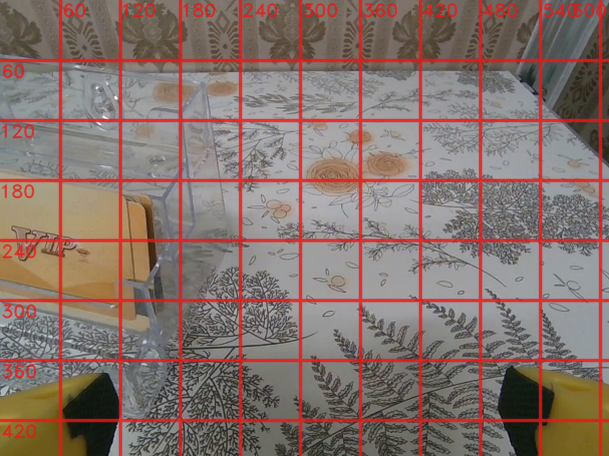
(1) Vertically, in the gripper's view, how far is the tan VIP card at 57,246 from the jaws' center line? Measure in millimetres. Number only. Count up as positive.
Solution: +9
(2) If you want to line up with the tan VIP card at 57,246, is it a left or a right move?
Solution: left
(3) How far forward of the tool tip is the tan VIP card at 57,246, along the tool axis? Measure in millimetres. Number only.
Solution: 61
